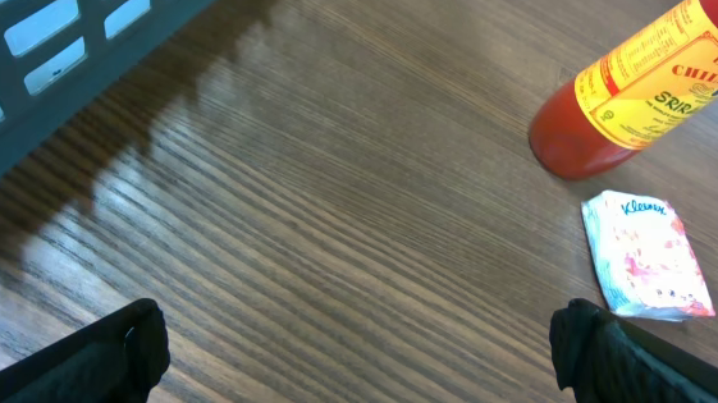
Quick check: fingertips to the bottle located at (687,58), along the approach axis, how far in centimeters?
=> 13.2
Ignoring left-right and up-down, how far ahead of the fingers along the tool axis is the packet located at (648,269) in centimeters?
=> 11.8
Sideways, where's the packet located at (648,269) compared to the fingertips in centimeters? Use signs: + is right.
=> 16.2
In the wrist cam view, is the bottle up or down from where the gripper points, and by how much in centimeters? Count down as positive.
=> -3.5
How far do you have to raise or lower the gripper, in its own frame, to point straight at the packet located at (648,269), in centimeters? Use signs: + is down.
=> 8.1
